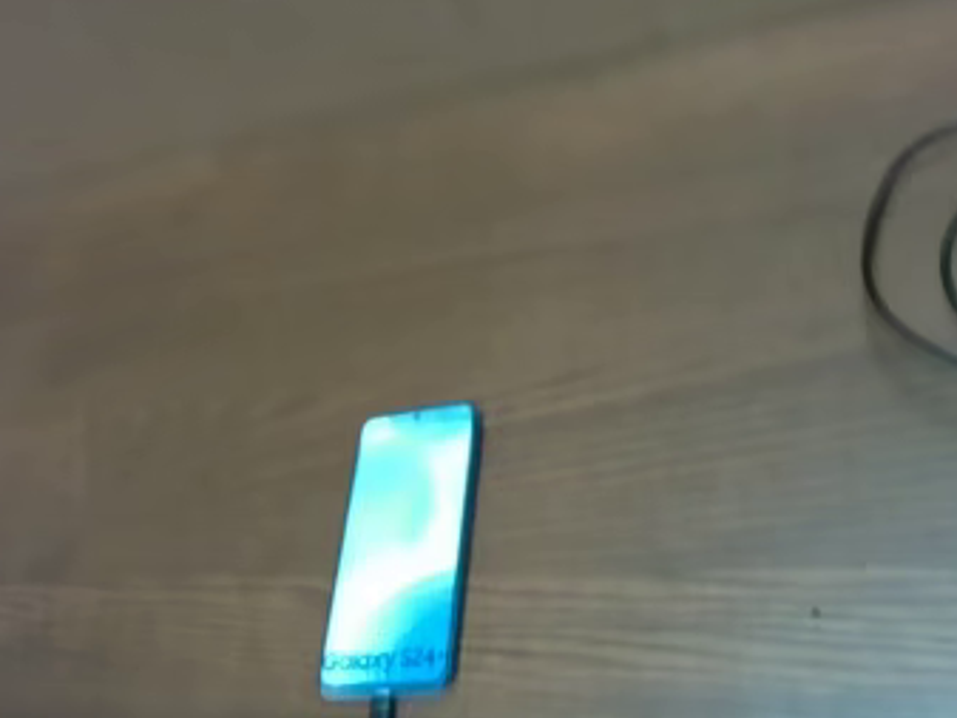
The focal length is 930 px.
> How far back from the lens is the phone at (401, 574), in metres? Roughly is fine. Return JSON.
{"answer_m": 0.48}
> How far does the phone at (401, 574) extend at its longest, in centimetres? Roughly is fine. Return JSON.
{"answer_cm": 16}
